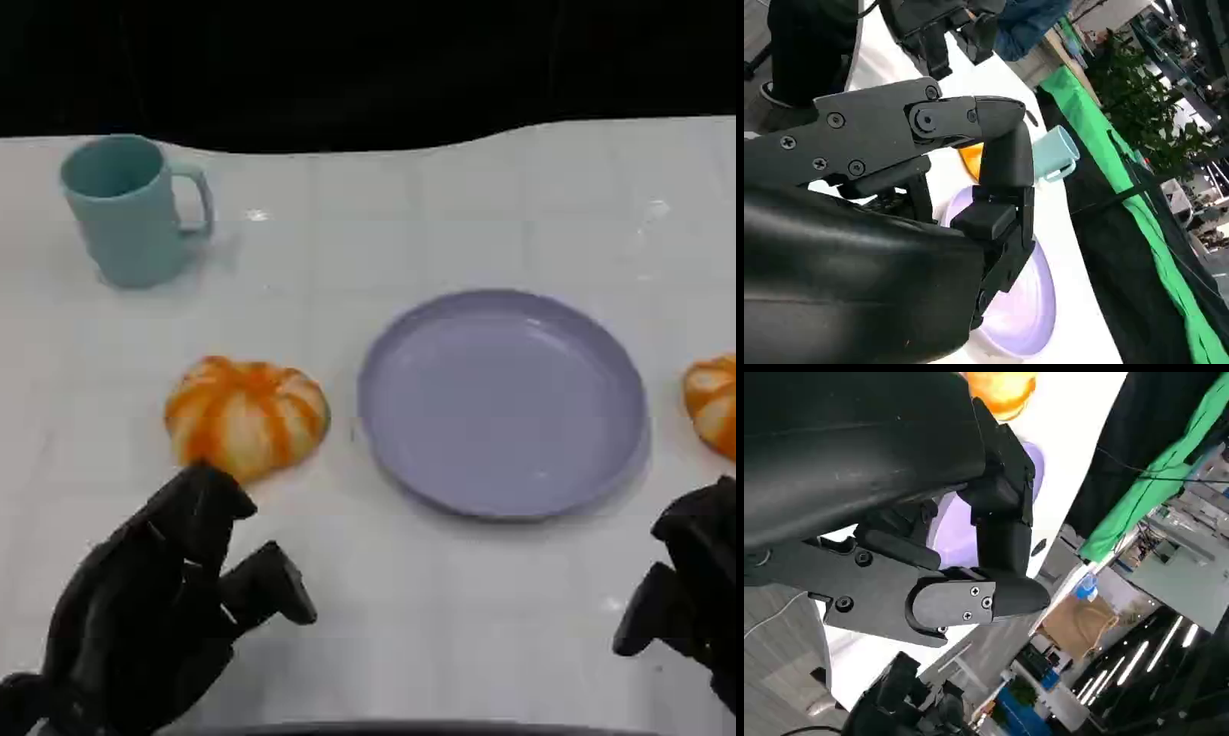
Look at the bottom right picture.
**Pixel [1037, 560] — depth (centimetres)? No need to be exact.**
80 centimetres

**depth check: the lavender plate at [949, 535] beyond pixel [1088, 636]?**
nope

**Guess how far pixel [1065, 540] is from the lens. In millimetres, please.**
979 millimetres

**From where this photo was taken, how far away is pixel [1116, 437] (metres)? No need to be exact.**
0.69 metres

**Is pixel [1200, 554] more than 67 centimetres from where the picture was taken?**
yep

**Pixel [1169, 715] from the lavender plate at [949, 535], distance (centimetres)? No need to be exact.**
431 centimetres

